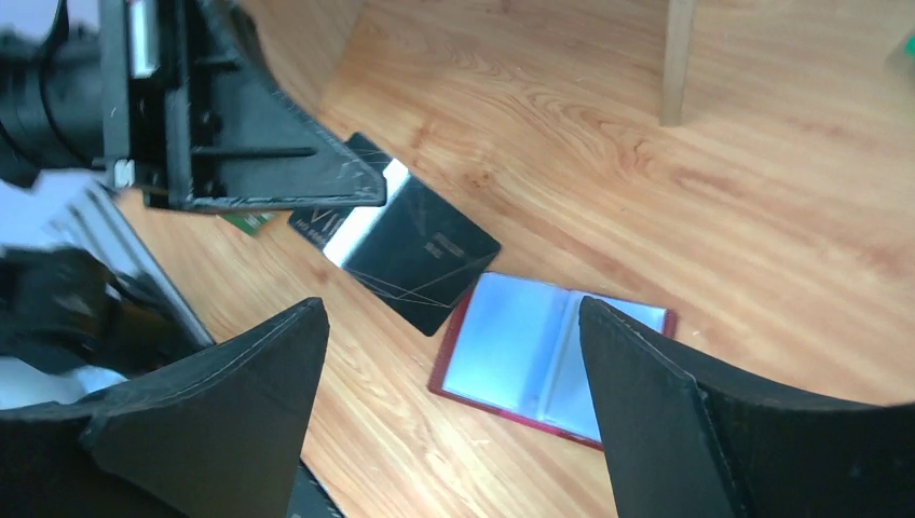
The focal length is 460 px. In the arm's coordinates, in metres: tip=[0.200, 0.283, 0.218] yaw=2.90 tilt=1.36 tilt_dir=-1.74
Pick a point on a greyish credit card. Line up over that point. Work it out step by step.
Greyish credit card: at (408, 245)
Where the gripper would land: (535, 407)
Offset right in the picture ≈ -0.027 m
Offset up in the picture ≈ 0.047 m
Picture right, in the arm's axes = (cos(yaw), sin(yaw)) = (cos(2.90), sin(2.90)) = (-0.971, 0.239)
Picture up, in the arm's axes = (-sin(yaw), cos(yaw)) = (-0.239, -0.971)
Move = offset right × picture right + offset up × picture up = -0.027 × (-0.971, 0.239) + 0.047 × (-0.239, -0.971) = (0.015, -0.052) m
New position = tip + move = (0.200, 0.283) + (0.015, -0.052) = (0.215, 0.231) m
Length of the move = √(0.015² + (-0.052)²) = 0.054 m
Lined up before moving (within 0.02 m)? 0.054 ≥ 0.02, so no
